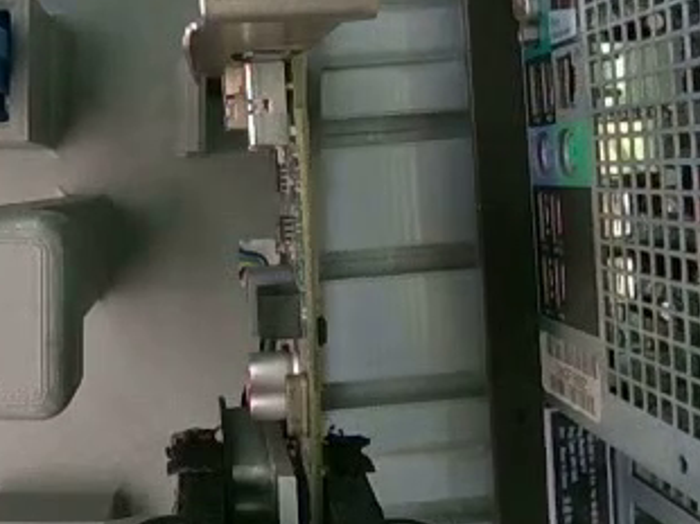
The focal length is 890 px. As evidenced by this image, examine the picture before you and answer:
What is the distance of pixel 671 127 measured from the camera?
0.608ft

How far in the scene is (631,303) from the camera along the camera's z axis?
0.693ft

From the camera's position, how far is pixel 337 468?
0.482 feet

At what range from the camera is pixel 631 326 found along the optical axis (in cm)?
21.2

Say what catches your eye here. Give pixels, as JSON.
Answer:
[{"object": "gpu", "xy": [290, 265]}]

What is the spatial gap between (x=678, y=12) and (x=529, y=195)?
86mm

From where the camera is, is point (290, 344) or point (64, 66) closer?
point (290, 344)

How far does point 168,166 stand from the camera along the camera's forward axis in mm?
257

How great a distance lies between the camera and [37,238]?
4.66 inches

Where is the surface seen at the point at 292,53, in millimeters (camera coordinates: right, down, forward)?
(-9, -33, 141)

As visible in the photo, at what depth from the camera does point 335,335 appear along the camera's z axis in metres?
0.276

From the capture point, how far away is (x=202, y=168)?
25.8 cm

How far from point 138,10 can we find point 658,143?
14.5 centimetres

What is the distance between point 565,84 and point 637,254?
0.052m

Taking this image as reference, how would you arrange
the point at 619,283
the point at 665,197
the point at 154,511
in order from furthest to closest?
the point at 154,511 → the point at 619,283 → the point at 665,197

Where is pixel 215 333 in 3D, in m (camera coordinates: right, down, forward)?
(-0.040, 0.021, 0.264)

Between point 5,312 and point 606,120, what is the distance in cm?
14.9

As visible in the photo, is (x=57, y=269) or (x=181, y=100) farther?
(x=181, y=100)
